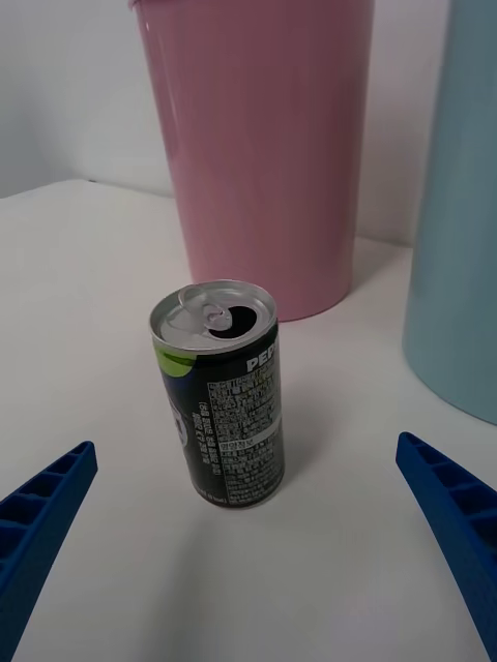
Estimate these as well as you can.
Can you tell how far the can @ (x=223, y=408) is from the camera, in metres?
0.161 metres

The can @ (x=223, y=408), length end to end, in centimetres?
11.2 centimetres

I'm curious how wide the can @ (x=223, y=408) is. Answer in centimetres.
4.7 centimetres

